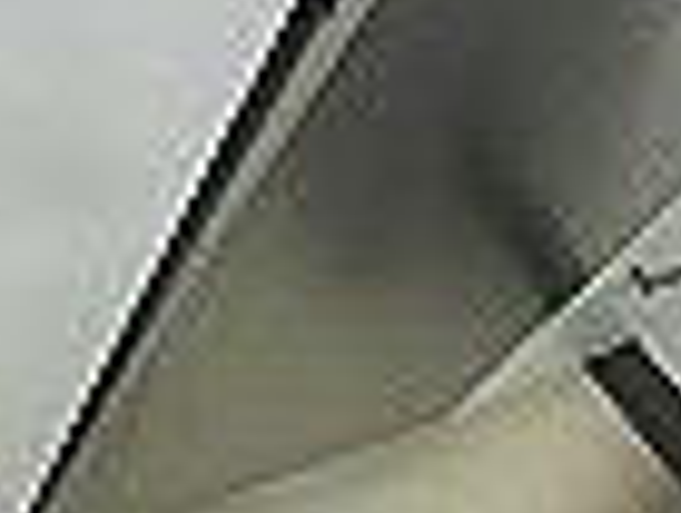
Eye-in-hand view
Pixel (606, 281) nearer to the lens than pixel (597, 350)?

yep

Identify the one closer to the camera: pixel (113, 340) or pixel (133, 14).

Pixel (133, 14) sits closer.

I'd like the distance from the camera to pixel (74, 300).

44.9 cm or so.

Could you tell me how far apart pixel (597, 350) and pixel (74, 300) really are?

Just about 114.0 cm.

is pixel (162, 83) behind pixel (54, 281) depth-wise

nope

In the actual world, pixel (54, 281) is how far from pixel (606, 281)?

76.3 cm

